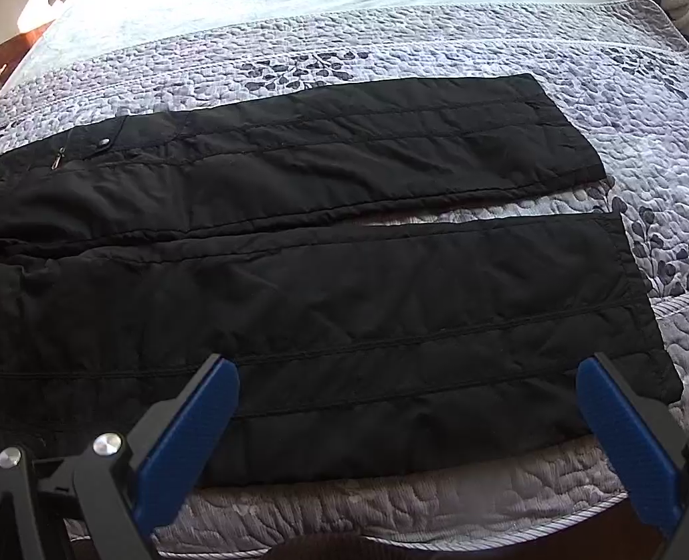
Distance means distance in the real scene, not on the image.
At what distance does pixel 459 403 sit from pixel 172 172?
29.9cm

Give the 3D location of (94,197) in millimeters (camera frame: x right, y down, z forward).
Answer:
(-219, -65, 302)

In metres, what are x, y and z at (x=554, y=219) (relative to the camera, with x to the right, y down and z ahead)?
(0.186, -0.053, 0.327)

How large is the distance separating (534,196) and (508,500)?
0.878 feet

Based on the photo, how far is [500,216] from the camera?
0.34 meters

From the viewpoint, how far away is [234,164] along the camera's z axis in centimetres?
34.2

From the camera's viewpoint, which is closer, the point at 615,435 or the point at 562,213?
the point at 615,435

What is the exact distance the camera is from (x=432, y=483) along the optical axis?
0.25m

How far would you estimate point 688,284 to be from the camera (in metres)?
0.30

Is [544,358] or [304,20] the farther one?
[304,20]

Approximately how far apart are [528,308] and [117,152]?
1.330 feet

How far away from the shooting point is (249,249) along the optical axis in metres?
0.30

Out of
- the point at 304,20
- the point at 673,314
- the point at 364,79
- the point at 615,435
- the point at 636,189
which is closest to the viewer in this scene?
the point at 615,435

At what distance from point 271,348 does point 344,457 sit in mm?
85

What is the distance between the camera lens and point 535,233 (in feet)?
1.04

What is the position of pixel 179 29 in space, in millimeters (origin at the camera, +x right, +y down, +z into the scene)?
(-323, -442, 607)

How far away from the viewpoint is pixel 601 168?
36.0 cm

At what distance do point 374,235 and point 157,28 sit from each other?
26.23 inches

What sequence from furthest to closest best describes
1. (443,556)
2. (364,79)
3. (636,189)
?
(364,79) > (636,189) > (443,556)

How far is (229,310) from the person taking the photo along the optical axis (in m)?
0.28

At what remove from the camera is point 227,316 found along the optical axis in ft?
0.90

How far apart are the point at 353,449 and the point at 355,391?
0.126ft

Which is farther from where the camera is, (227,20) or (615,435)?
(227,20)
